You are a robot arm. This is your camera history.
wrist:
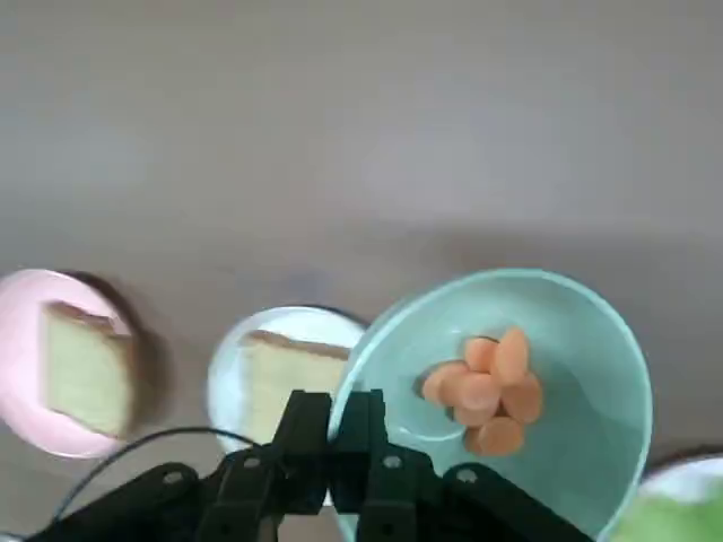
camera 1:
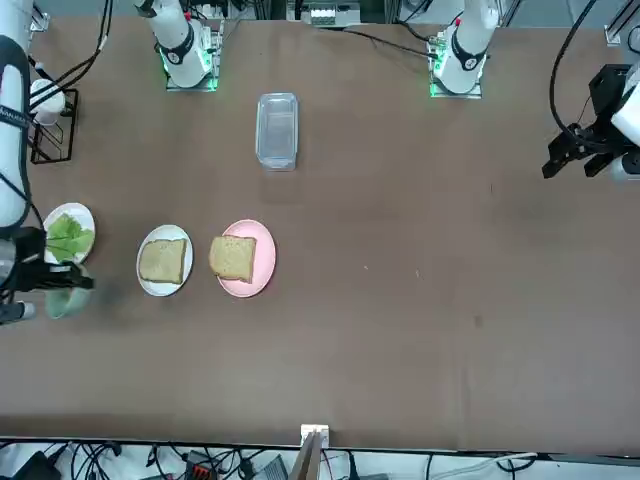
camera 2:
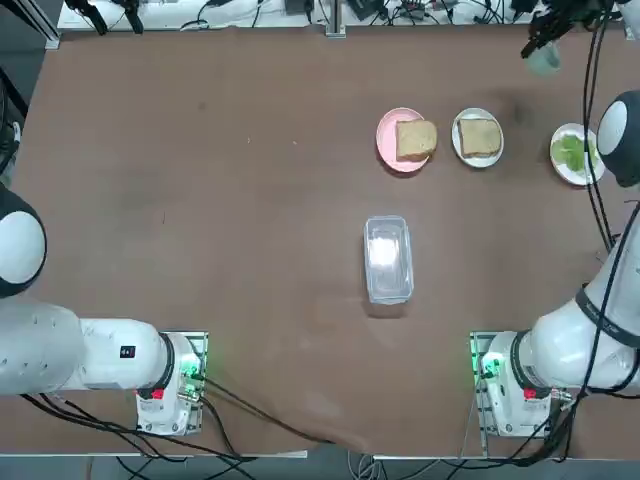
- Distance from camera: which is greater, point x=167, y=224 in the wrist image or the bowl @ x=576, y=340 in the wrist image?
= point x=167, y=224 in the wrist image
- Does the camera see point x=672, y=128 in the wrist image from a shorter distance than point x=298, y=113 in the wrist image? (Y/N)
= Y
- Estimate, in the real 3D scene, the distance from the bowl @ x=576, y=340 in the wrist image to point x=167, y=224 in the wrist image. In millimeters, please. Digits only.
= 374
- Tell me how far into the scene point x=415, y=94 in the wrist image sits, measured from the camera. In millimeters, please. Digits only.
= 340
